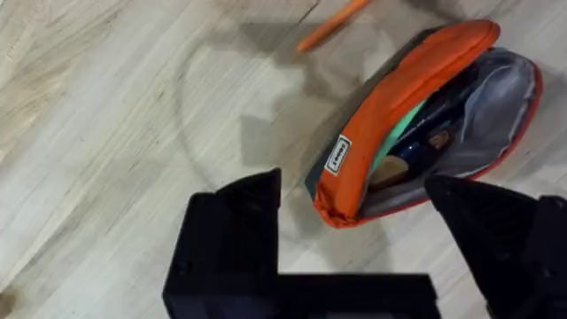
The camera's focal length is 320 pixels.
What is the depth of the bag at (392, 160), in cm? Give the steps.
True span ≈ 22.1 cm
Endpoints: (328, 222), (508, 50)
Span in the image = √((508 - 328)² + (222 - 50)²) = 249 px
Depth = focal length · true span / span in the image = 320 · 22.1 / 249 = 28.4 cm
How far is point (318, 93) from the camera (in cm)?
33.9
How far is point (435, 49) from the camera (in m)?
0.26
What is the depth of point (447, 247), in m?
0.38
